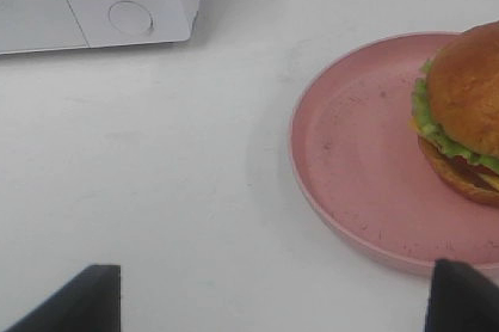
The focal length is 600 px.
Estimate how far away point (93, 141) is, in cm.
47.9
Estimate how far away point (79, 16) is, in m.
0.50
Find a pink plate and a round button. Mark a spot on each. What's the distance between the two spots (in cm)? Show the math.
Pink plate: pixel (364, 176), depth ~ 42.0 cm
Round button: pixel (131, 18), depth ~ 50.2 cm
Offset across the image ~ 22.4 cm
Depth offset = 50.2 - 42.0 = 8.2 cm
Total distance = sqrt(offset across the image**2 + depth offset**2) = sqrt(22.4**2 + 8.2**2) = 23.9 cm
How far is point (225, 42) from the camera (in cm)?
53.8
